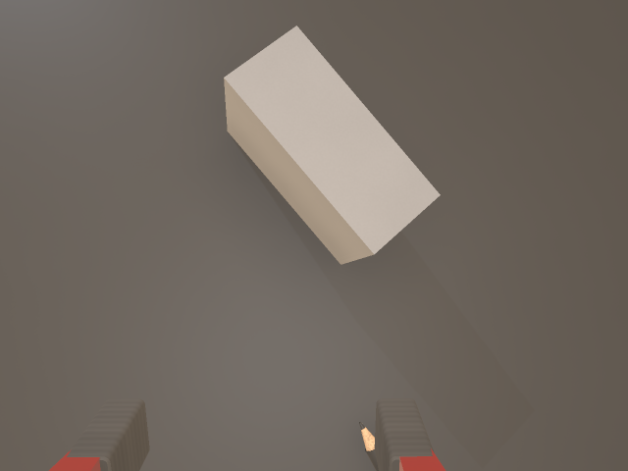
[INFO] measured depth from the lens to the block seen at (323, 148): 165 mm
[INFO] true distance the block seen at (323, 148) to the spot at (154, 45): 111 mm
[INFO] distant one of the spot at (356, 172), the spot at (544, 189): the spot at (544, 189)
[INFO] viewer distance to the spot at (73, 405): 189 mm
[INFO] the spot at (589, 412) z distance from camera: 228 mm
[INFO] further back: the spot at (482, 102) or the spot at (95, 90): the spot at (482, 102)
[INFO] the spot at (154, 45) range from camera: 216 mm
